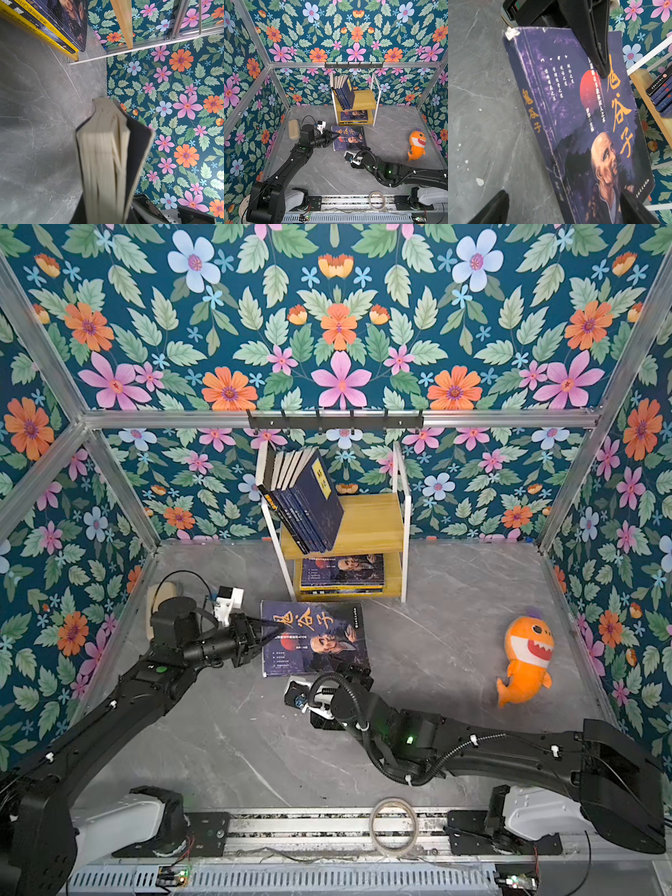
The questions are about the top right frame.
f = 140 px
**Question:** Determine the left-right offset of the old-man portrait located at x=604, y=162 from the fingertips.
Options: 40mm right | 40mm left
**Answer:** 40mm right

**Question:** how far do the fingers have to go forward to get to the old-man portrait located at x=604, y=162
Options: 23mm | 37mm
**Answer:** 37mm

